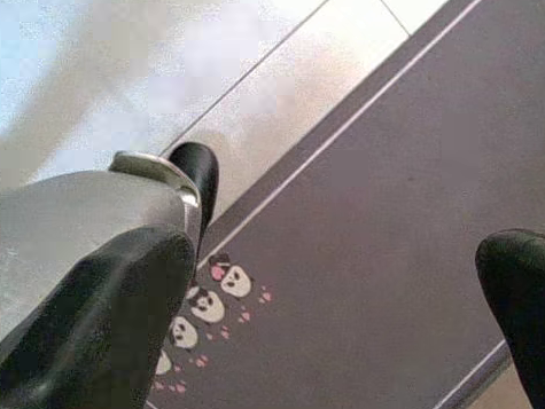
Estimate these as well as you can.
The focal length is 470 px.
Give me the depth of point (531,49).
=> approximately 600 mm
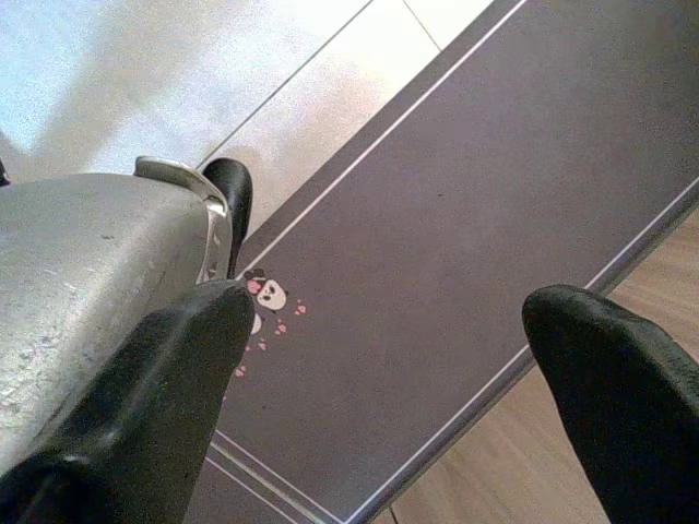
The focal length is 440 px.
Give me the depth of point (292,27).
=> approximately 545 mm
